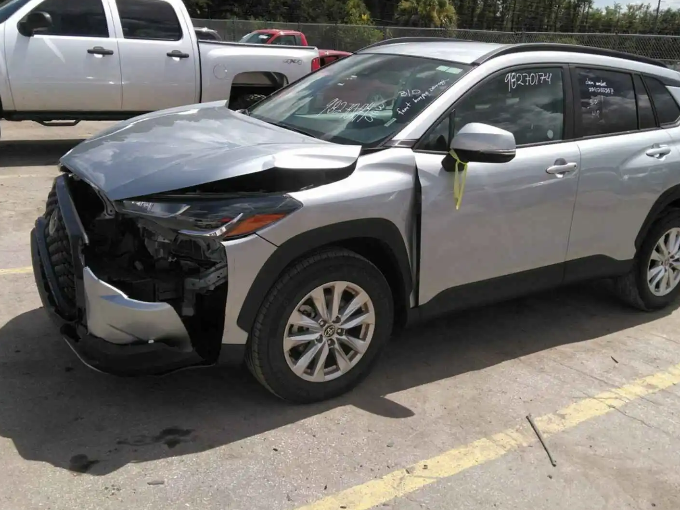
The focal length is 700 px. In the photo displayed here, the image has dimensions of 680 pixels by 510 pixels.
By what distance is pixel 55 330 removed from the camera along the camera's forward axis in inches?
165

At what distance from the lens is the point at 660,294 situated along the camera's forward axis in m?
5.07

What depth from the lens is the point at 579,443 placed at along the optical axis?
3.39 metres

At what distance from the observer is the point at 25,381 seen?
3681 mm

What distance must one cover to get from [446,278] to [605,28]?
275 feet

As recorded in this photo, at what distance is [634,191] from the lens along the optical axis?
4.51 m

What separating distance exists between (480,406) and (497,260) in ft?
2.76

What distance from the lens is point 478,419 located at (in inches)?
140

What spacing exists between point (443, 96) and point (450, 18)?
55.5 metres

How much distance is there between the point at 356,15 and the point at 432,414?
186 ft

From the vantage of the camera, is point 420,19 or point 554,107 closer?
point 554,107

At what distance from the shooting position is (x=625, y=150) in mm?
4441

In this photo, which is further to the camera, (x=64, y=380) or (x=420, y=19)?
(x=420, y=19)

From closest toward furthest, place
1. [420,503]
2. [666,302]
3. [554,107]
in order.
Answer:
[420,503] → [554,107] → [666,302]

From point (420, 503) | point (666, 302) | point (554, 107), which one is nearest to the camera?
point (420, 503)

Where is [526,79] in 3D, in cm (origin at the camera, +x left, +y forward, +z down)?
(-110, 409, -104)

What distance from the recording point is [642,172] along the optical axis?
4530mm

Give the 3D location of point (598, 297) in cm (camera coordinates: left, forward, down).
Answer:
(-203, 542, 33)

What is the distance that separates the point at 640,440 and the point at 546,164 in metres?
1.60

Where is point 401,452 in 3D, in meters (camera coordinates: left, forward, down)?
(-0.29, 3.25, 0.92)

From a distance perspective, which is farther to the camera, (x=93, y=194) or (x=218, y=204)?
(x=93, y=194)

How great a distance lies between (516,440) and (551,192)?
1494 millimetres

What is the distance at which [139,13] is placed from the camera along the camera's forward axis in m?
9.05
